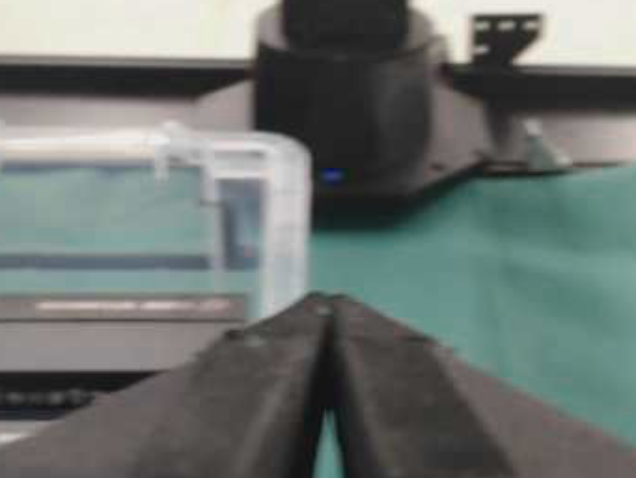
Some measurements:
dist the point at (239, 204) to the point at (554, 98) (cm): 48
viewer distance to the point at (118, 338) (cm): 47
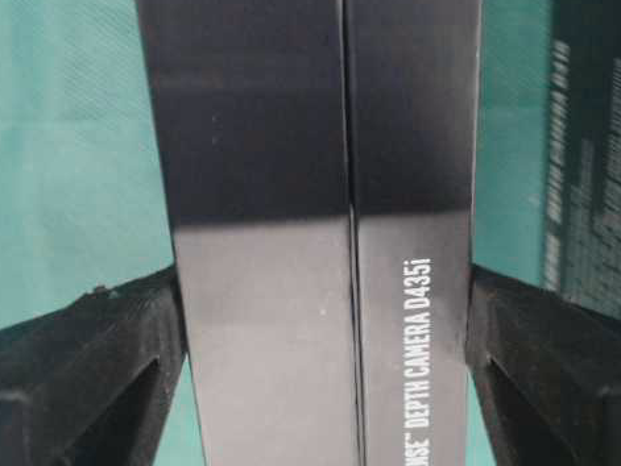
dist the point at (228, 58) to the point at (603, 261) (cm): 12
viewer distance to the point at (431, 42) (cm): 13
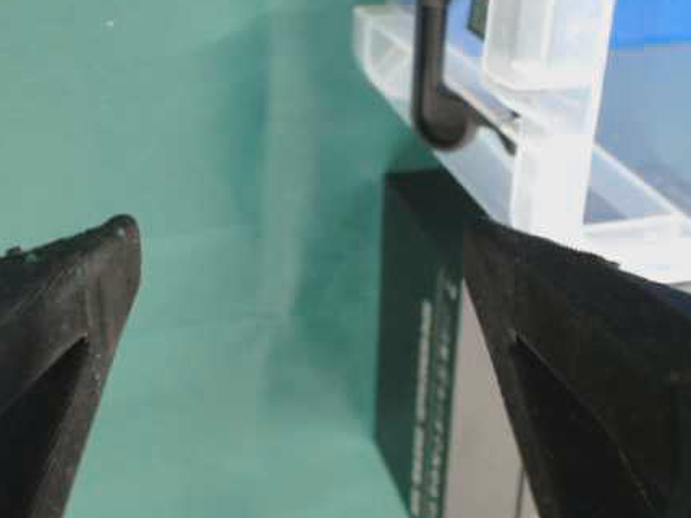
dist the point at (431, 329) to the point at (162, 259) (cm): 11
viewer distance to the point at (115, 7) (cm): 36
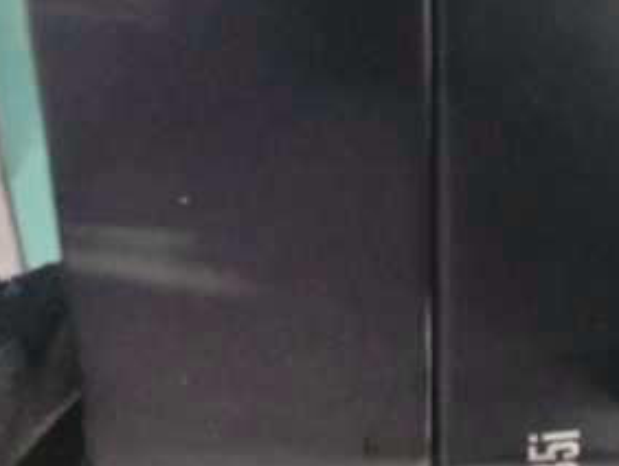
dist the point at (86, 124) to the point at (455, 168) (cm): 3
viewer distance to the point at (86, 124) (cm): 11
